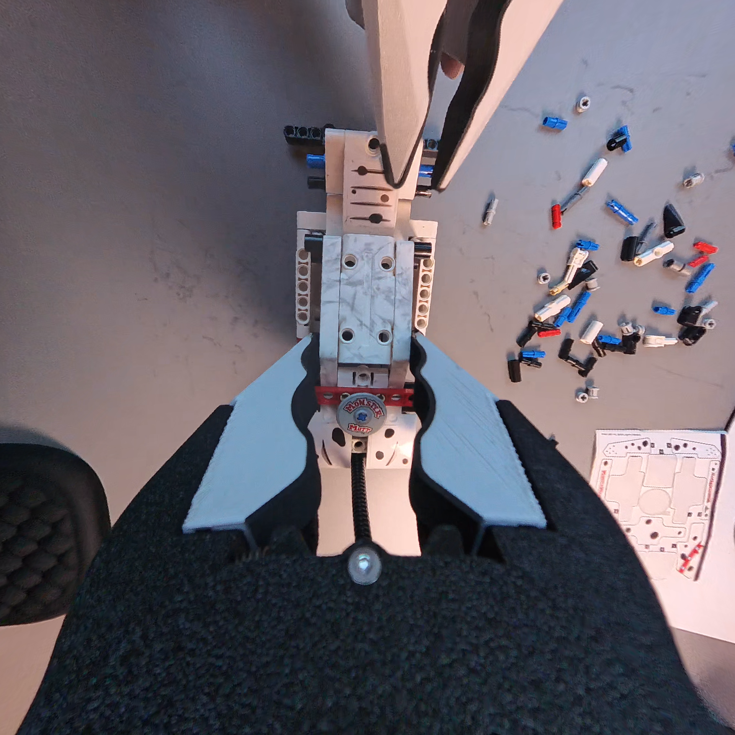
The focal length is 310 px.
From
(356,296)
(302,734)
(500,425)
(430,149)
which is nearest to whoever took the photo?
(302,734)

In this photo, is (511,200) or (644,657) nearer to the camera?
(644,657)

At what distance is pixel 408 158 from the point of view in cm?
11.7

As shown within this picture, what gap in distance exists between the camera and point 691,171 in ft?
0.716

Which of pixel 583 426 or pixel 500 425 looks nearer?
pixel 500 425

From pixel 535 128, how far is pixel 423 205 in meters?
0.090

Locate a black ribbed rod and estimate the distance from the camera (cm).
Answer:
(361, 497), 14.1 cm

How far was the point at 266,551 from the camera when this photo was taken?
0.204 ft

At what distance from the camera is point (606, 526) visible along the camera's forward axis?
6.2 centimetres

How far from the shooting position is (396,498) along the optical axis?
0.239 meters

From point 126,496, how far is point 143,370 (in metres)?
0.095

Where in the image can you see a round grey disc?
(360,414)

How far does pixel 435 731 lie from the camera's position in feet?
0.120

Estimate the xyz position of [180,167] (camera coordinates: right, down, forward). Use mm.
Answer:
(-119, -128, 197)

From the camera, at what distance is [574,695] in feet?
0.128

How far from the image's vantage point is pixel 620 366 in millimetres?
235

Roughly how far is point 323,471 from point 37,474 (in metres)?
0.184

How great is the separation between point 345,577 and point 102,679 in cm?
3.3

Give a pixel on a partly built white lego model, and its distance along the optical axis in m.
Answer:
(366, 294), 0.135 m

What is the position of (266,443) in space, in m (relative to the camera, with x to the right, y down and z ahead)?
(-0.026, 0.019, 0.079)
